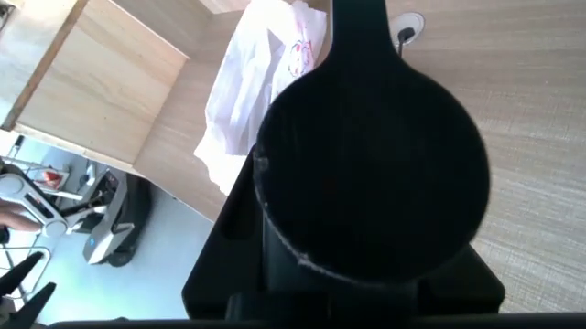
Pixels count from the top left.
- If I'm looking through this camera, how far away is the spot at pixel (165, 172)?
- Approximately 27.6 inches.
- If I'm looking through this camera, how far away is the spot at pixel (224, 36)?
- Approximately 30.2 inches.
- If I'm looking through this camera, how far away is the spot at pixel (192, 46)?
- Approximately 31.9 inches.
- If I'm looking through this camera, how far away is the spot at pixel (136, 113)?
- Approximately 30.7 inches.
